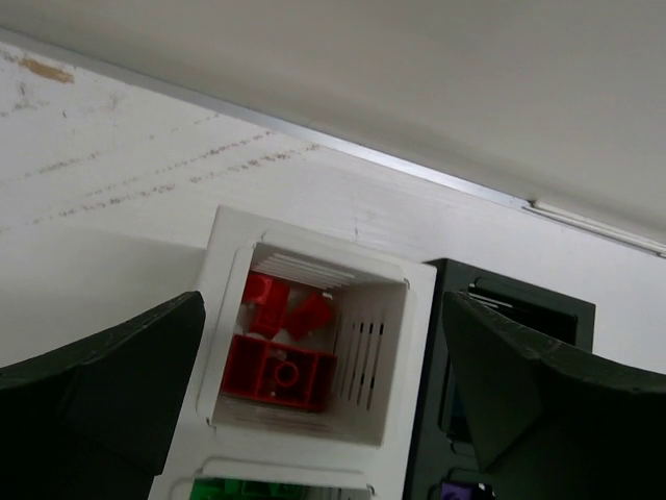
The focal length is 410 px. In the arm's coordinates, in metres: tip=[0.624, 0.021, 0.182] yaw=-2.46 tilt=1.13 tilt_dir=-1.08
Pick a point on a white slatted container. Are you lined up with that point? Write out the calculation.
White slatted container: pixel (323, 242)
Going straight down, the gripper lands at: (260, 316)
Gap right in the image ≈ 0.011 m
Gap up in the image ≈ 0.029 m
Image right, in the arm's axes = (cos(yaw), sin(yaw)) = (cos(-2.46), sin(-2.46)) = (-0.777, -0.630)
Image up, in the arm's axes = (-sin(yaw), cos(yaw)) = (0.630, -0.777)
Move = gap right · image right + gap up · image up = 0.011 · (-0.777, -0.630) + 0.029 · (0.630, -0.777) = (0.010, -0.029) m
Target = tip + move = (0.624, 0.021) + (0.010, -0.029) = (0.634, -0.008) m
Distance to move = √(0.010² + (-0.029)²) = 0.031 m
Lined up (within 0.02 m)? 0.031 ≥ 0.02, so no
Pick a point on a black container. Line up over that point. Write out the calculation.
Black container: pixel (515, 297)
Going straight down, the gripper lands at: (260, 316)
Gap right in the image ≈ 0.119 m
Gap up in the image ≈ 0.007 m
Image right, in the arm's axes = (cos(yaw), sin(yaw)) = (cos(-2.46), sin(-2.46)) = (-0.777, -0.630)
Image up, in the arm's axes = (-sin(yaw), cos(yaw)) = (0.630, -0.777)
Move = gap right · image right + gap up · image up = 0.119 · (-0.777, -0.630) + 0.007 · (0.630, -0.777) = (-0.088, -0.080) m
Target = tip + move = (0.624, 0.021) + (-0.088, -0.080) = (0.536, -0.059) m
Distance to move = √((-0.088)² + (-0.080)²) = 0.119 m
Lined up before the move (within 0.02 m)? 0.119 ≥ 0.02, so no
